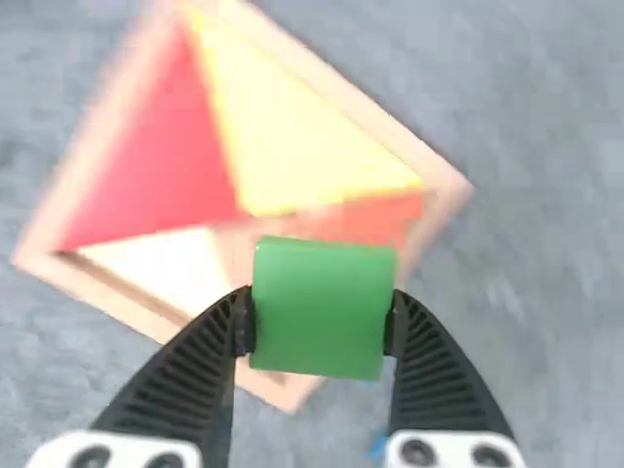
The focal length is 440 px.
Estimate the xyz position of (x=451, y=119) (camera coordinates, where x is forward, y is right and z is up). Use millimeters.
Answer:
(173, 51, 45)

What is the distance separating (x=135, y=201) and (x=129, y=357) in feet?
0.222

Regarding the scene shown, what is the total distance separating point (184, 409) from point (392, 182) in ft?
0.370

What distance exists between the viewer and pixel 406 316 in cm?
11.5

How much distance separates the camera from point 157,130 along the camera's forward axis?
15.1 cm

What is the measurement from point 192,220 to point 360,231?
0.063 m

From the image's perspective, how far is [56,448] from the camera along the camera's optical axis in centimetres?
7.0

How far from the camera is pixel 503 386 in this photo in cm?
21.1

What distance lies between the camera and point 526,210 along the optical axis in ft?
0.616

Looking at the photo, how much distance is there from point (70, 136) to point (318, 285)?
106mm

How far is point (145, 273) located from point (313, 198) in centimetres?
7.0

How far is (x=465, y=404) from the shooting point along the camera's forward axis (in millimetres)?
85

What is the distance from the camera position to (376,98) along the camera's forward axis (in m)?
0.167

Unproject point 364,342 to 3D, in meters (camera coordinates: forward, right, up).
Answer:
(0.126, 0.012, -0.031)

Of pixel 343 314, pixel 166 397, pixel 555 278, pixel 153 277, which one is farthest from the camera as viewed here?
pixel 555 278

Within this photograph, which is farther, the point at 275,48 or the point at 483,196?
the point at 483,196

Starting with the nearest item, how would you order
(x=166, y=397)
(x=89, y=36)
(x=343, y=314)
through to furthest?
(x=166, y=397)
(x=343, y=314)
(x=89, y=36)

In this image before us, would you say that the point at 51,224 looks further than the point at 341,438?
No

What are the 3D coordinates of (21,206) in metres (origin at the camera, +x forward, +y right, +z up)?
(0.160, -0.108, 0.010)

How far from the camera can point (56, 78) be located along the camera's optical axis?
0.150 meters

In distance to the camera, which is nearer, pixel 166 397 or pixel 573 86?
pixel 166 397

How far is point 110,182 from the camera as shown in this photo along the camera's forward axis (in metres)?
0.153

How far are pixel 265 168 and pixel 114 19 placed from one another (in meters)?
0.070
